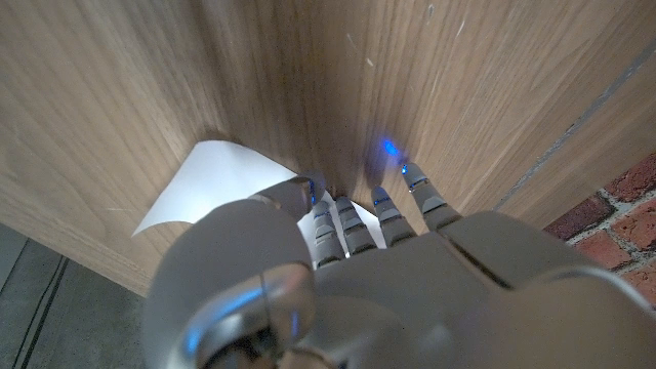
The actual distance between the point at (226, 71) and the point at (96, 161) is close to 8.0 centimetres.
The segment joining the point at (413, 181) and the point at (296, 118) has a length of 7.5 centimetres.
The point at (296, 118) sits 12.5 centimetres from the camera.
